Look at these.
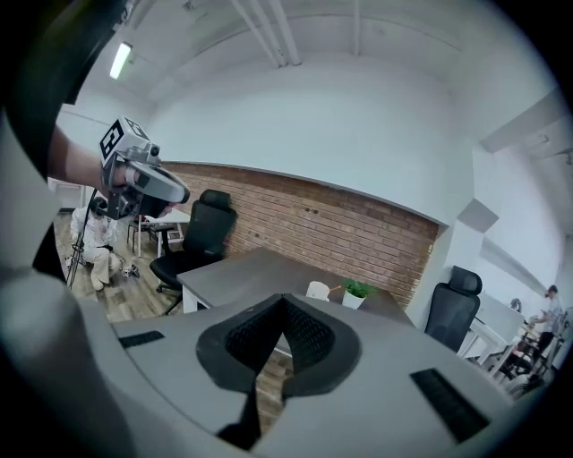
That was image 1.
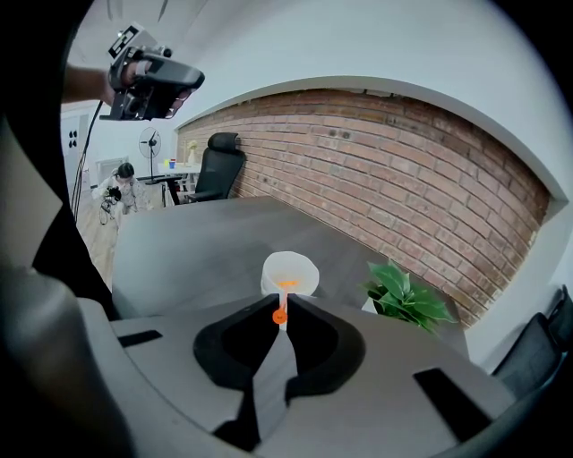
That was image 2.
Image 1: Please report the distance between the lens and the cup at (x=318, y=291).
580 millimeters

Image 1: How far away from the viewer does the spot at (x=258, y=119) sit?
1030 millimeters

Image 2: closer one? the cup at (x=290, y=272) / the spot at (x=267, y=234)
the cup at (x=290, y=272)

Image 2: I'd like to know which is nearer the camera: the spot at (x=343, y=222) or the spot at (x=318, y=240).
the spot at (x=318, y=240)

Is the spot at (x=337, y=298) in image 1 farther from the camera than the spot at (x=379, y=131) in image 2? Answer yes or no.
yes

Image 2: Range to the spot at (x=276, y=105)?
680 millimeters

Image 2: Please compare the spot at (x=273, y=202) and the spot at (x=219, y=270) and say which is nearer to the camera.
the spot at (x=219, y=270)

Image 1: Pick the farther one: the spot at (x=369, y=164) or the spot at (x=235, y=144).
the spot at (x=235, y=144)

